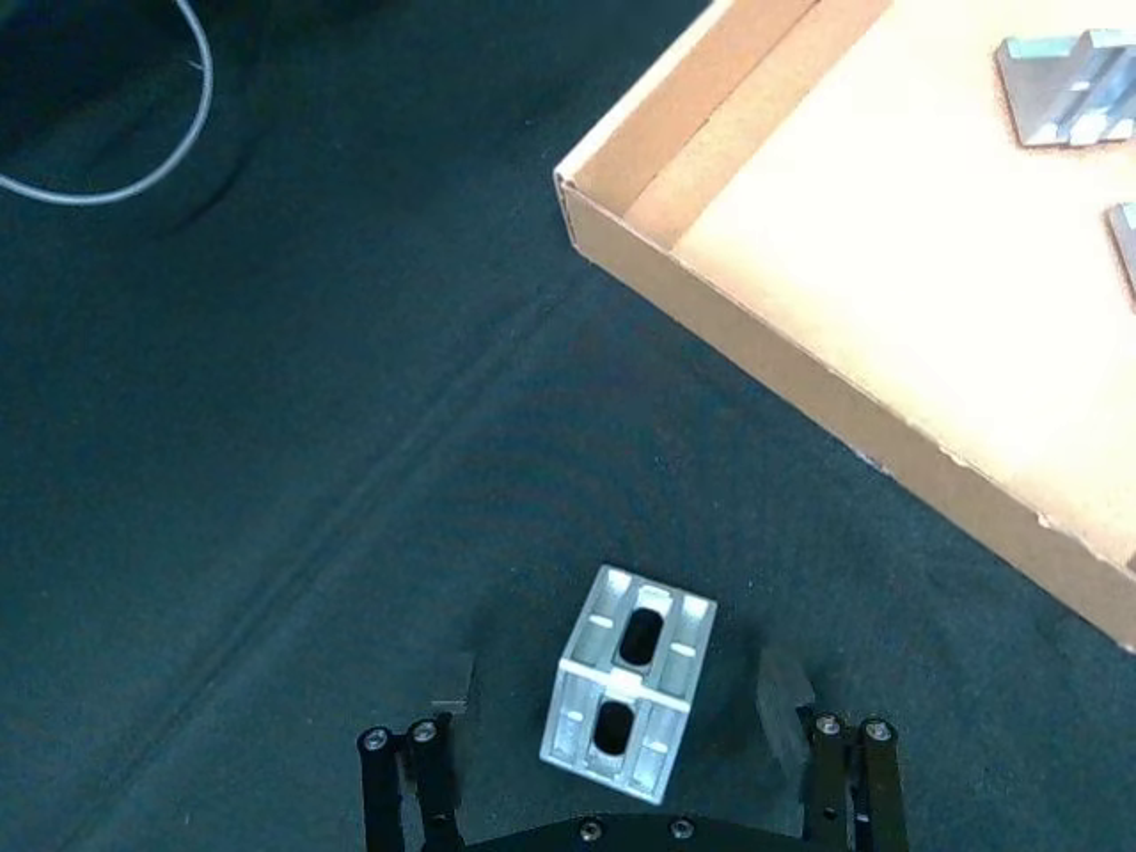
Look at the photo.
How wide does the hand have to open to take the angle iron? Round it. 3 centimeters
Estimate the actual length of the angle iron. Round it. 5 centimeters
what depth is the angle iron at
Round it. 17 centimeters
